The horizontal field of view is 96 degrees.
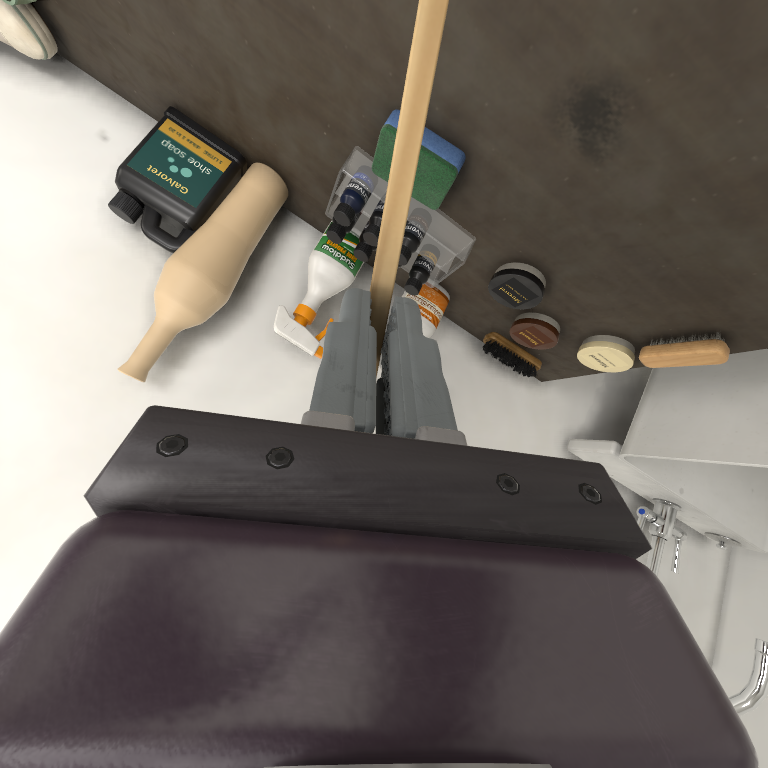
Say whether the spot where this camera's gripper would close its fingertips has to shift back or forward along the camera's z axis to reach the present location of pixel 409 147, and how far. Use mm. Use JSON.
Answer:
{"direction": "back", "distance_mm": 20}

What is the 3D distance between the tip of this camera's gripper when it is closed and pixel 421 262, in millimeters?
406

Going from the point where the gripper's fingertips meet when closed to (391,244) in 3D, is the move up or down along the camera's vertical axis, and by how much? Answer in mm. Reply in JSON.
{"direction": "up", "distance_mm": 30}

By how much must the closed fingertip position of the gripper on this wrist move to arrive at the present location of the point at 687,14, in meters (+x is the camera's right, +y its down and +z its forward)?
(0.207, -0.221, 0.081)

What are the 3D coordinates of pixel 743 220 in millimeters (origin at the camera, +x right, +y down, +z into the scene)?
(338, -154, 325)

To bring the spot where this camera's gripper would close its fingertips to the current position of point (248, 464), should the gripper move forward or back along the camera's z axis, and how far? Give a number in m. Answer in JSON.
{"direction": "back", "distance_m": 0.093}

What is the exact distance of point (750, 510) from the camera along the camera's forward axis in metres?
0.810

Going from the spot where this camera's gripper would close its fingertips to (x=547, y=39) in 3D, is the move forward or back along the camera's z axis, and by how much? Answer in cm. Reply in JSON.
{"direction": "forward", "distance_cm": 12.2}

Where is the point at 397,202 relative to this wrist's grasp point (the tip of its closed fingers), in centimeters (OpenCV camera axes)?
(0.9, -4.5, -1.4)

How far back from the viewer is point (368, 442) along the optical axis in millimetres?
68

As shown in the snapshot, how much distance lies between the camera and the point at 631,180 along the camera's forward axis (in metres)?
0.336

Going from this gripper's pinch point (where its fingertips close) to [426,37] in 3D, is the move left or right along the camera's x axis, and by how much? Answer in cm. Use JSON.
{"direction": "right", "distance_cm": 1.8}

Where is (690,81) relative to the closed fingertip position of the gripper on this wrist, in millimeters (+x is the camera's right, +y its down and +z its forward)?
(233, -200, 108)

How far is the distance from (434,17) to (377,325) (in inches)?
4.25

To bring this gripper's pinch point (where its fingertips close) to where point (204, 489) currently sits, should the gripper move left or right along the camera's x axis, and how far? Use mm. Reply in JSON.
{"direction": "left", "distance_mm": 25}

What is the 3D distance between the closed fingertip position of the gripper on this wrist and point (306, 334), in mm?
416

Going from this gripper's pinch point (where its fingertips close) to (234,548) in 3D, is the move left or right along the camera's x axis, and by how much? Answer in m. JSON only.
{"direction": "left", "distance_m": 0.017}

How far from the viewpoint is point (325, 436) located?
0.067 m
